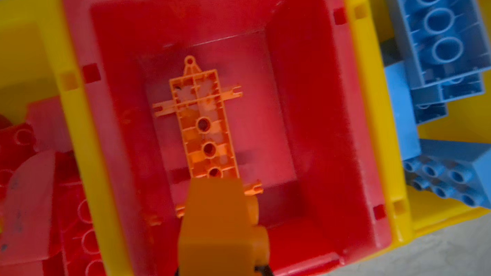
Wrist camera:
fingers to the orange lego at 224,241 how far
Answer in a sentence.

Measured from the fingertips, the orange lego at 224,241 is 4.1 centimeters away.

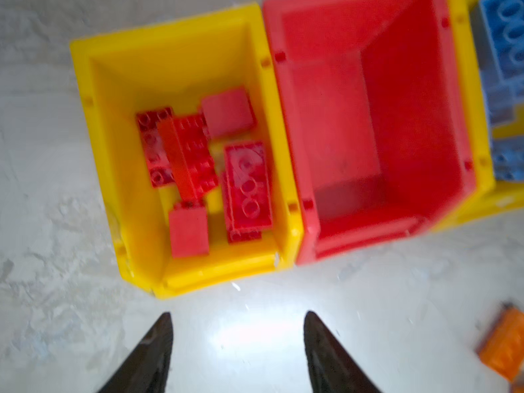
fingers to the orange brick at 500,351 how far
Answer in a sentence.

Measured from the fingertips, the orange brick at 500,351 is 32.0 centimeters away.

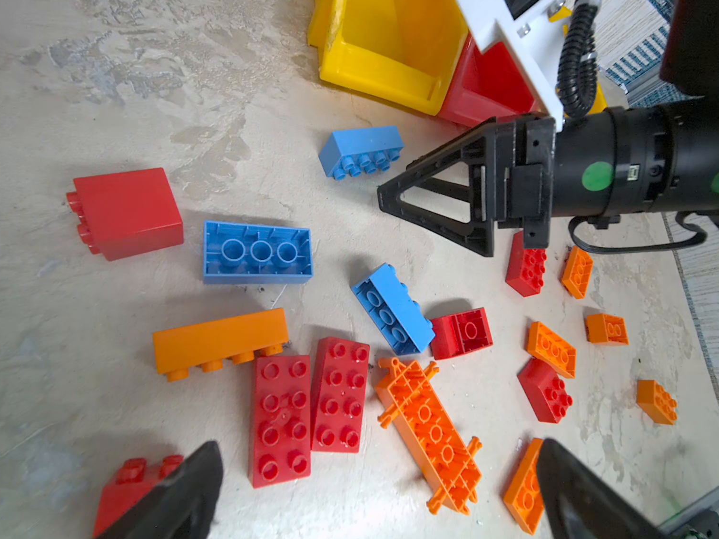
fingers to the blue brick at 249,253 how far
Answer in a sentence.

Measured from the fingertips, the blue brick at 249,253 is 14.3 centimeters away.

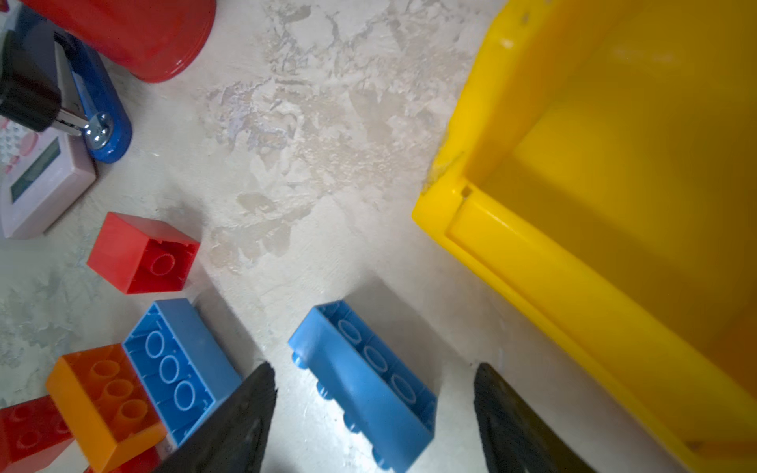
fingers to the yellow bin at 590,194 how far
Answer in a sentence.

Measured from the fingertips, the yellow bin at 590,194 is 11.9 centimeters away.

